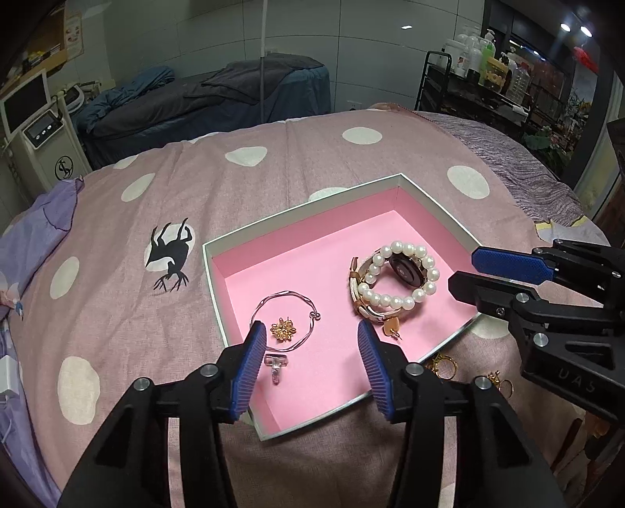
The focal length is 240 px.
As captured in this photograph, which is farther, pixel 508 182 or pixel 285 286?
pixel 508 182

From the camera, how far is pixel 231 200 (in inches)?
10.81

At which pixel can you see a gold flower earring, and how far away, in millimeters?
[283,330], 178 millimeters

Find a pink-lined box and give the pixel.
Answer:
(438,203)

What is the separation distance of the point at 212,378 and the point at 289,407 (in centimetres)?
9.9

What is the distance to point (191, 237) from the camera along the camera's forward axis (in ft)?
0.801

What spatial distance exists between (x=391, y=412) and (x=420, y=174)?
31.1 cm

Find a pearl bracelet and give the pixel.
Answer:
[406,300]

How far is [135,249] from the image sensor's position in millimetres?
227

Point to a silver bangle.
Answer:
(308,308)

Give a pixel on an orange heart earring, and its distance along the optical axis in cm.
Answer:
(390, 324), 17.2 cm

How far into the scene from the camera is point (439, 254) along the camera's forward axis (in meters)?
0.213

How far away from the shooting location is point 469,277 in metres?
0.110

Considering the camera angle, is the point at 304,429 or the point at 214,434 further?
the point at 304,429

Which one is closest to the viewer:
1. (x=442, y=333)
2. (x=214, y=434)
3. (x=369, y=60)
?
(x=214, y=434)

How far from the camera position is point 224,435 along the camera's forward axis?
0.413ft

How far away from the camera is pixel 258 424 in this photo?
0.102m

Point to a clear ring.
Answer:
(276, 365)

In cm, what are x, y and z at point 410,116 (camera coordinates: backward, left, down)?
(-40.3, -20.4, -30.6)

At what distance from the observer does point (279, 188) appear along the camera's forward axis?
288mm

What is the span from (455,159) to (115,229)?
0.517 meters

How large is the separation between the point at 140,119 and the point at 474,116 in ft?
4.611

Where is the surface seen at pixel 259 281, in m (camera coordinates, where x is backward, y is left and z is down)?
(-0.210, 0.047, 0.016)
